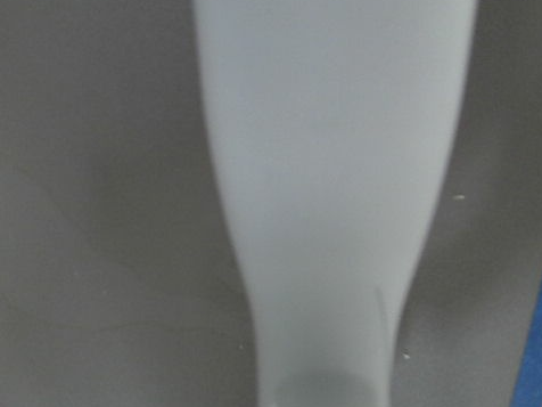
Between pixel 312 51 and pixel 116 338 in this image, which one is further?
pixel 116 338

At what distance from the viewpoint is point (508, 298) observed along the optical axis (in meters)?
0.159

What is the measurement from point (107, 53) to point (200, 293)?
77 millimetres

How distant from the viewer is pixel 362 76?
130 millimetres

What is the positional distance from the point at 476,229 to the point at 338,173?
0.047 m

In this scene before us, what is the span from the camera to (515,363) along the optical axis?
0.168 m

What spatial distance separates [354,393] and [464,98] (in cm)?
8.8

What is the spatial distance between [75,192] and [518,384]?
0.502 ft

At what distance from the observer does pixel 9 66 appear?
0.146 m

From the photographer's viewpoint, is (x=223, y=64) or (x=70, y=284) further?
(x=70, y=284)

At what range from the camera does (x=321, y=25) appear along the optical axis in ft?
0.412

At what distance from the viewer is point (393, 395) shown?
0.579ft

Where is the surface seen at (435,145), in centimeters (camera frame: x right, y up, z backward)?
(4.4, 1.5, -14.1)

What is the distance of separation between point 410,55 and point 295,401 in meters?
0.097

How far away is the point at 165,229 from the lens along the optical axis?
161 mm

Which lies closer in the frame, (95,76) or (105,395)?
(95,76)

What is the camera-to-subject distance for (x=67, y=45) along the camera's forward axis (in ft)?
0.467

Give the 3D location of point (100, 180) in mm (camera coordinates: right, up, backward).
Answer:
(-51, 7, -157)

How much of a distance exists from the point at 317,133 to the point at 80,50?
0.068 metres

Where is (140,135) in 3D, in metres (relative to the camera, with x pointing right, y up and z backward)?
(-0.037, 0.020, -0.150)

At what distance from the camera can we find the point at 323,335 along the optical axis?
0.147 meters
